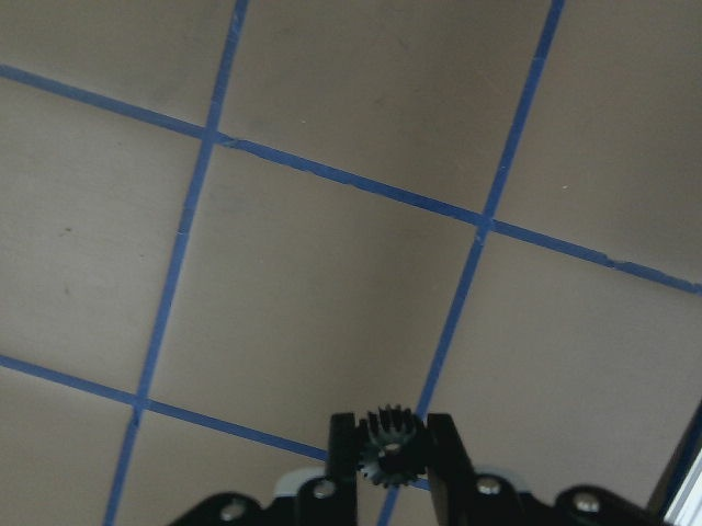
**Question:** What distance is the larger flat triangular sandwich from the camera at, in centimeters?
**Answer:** I can't tell, because I don't see any larger flat triangular sandwich.

**Question:** Point to the small black toothed bearing gear.
**Answer:** (392, 449)

